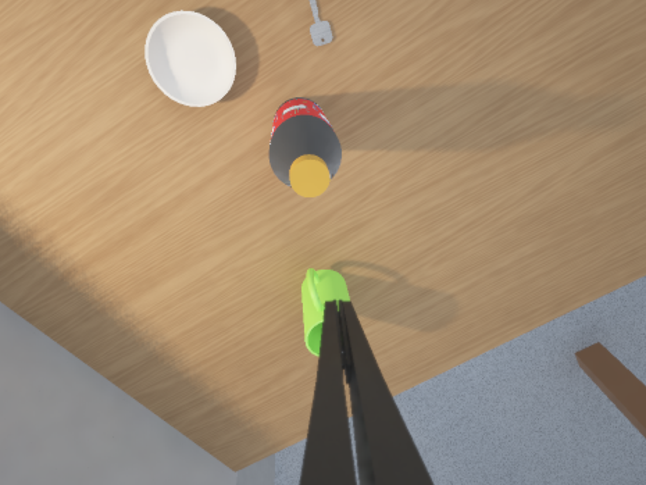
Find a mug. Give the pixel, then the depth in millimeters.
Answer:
(327,291), 502 millimeters

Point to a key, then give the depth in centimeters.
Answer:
(318,27), 38.0 centimeters

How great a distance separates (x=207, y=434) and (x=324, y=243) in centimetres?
47.0

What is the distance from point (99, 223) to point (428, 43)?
48.0 cm

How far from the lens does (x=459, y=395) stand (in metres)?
2.218

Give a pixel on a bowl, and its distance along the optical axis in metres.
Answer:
[191, 59], 0.383 metres

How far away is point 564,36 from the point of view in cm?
41.4

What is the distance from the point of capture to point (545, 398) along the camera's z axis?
2316 mm

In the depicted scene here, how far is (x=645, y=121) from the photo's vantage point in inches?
18.85

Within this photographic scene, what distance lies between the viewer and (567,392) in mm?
2310

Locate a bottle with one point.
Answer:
(303, 143)

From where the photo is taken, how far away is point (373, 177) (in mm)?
480

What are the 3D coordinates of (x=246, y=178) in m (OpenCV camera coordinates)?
(-0.102, -0.087, 0.464)

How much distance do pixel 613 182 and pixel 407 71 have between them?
0.363 m

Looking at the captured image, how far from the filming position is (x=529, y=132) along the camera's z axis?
1.544 feet

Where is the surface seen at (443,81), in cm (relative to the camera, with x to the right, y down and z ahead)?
(14.9, -20.1, 42.6)

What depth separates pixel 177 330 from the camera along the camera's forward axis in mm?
579
